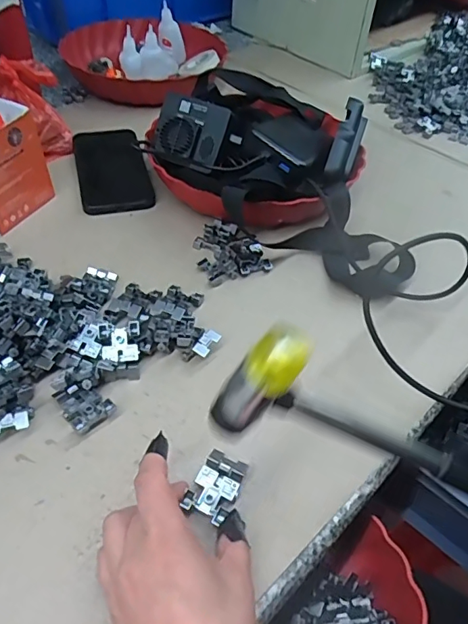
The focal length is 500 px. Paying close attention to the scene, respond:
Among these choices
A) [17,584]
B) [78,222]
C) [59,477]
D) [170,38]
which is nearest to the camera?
[17,584]

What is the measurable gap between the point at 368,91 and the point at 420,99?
0.095m

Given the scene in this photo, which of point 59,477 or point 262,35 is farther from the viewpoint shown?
point 262,35

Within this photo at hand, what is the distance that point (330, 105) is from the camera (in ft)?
2.609

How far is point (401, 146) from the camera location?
0.704 m

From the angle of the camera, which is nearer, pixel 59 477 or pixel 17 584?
pixel 17 584

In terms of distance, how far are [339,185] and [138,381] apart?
0.915ft

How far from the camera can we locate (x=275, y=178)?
0.475 meters

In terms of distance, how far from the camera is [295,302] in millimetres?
471

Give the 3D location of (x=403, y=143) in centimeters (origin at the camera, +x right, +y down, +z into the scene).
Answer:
(23.9, -23.7, 71.0)

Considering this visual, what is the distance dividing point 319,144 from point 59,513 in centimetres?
46.5

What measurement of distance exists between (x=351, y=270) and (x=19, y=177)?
1.135 ft

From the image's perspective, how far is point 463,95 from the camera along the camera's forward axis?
75.8cm

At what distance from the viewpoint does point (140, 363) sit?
0.411 metres

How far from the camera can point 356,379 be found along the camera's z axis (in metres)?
0.409

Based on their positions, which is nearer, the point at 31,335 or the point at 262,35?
the point at 31,335

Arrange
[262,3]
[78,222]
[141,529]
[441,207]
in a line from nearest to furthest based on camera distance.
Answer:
[141,529]
[78,222]
[441,207]
[262,3]

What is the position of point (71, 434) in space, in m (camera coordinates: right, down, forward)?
(-0.118, 0.088, 0.364)

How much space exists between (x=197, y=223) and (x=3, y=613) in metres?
0.386

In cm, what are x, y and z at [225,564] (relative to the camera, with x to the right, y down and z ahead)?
(-0.5, 13.8, 27.5)

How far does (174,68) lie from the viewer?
0.811 meters

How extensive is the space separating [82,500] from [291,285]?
0.265 m

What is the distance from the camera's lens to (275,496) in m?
0.342
